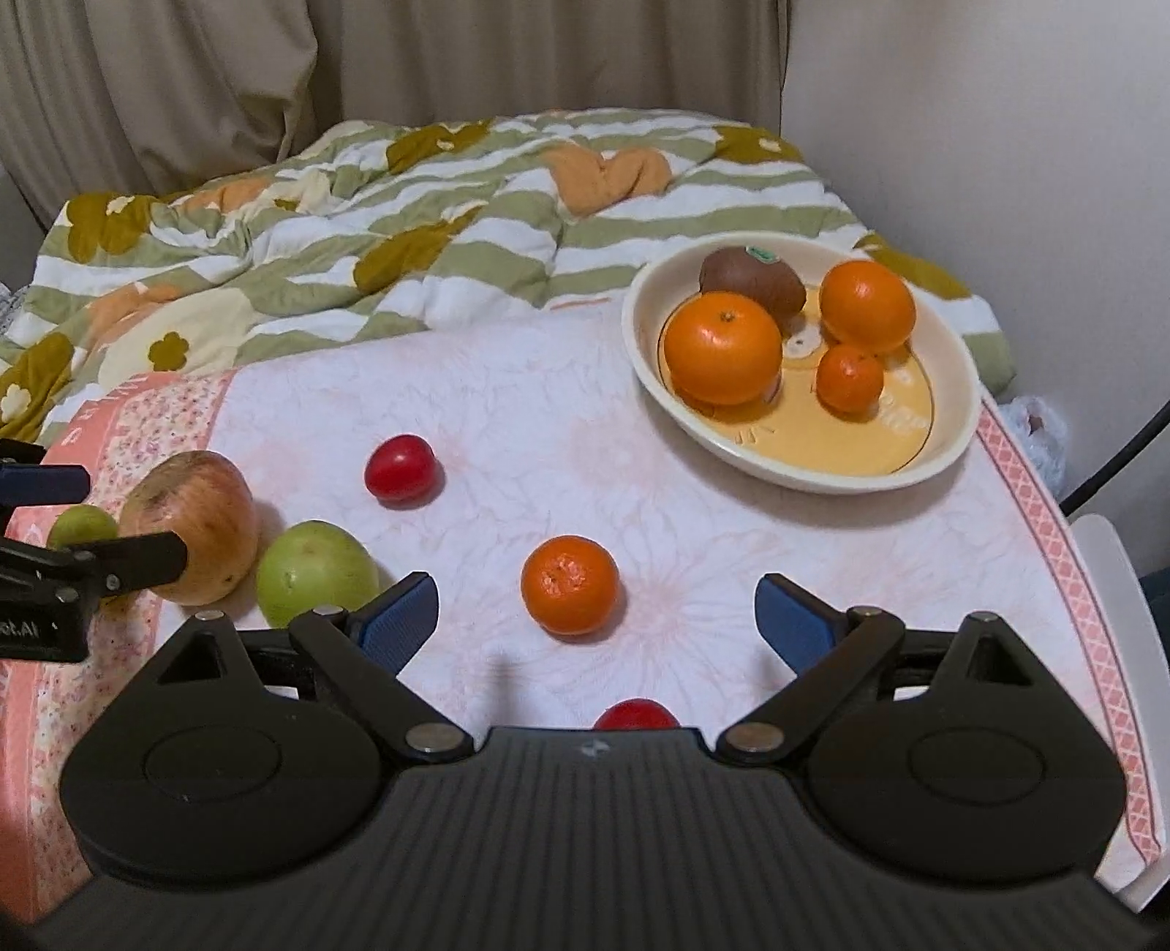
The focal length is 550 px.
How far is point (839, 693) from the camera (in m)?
0.07
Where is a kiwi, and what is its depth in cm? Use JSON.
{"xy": [754, 279], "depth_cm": 28.1}
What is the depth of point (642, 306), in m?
0.29
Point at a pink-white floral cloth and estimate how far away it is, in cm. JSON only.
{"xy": [586, 440], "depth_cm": 26.7}
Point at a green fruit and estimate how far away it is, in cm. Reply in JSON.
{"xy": [315, 571], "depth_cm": 17.8}
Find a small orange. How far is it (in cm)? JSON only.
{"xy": [569, 584], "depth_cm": 19.0}
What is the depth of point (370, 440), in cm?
27.1
